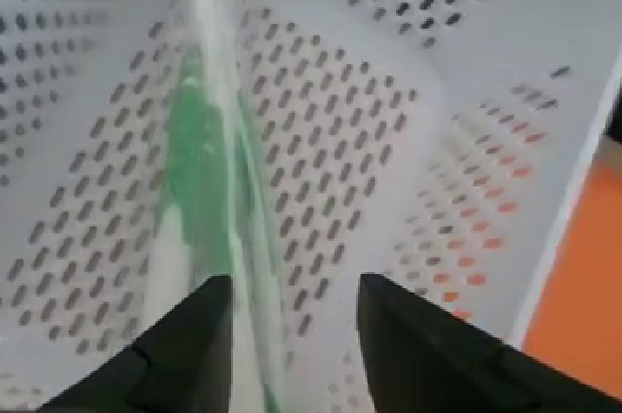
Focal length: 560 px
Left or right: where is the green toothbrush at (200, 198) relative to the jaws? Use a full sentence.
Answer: To reach the green toothbrush at (200, 198), the hand has to go left.
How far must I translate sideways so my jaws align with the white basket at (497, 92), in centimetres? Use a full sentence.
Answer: Lining my fingers up with the white basket at (497, 92) takes a sideways move of 7.6 cm right.
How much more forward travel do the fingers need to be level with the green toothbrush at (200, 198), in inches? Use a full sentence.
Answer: Along the gripper's pointing direction, the green toothbrush at (200, 198) lies ahead of the fingertips by 3.4 in.
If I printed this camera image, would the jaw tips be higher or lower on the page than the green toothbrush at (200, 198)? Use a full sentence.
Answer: The jaw tips are lower in the camera image.
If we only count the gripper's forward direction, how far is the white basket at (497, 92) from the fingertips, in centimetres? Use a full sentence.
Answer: The forward distance from the fingertips along the gripper's pointing direction to the white basket at (497, 92) is 9.2 cm.
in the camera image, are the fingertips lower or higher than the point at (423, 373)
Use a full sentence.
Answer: The fingertips are higher in the camera image.
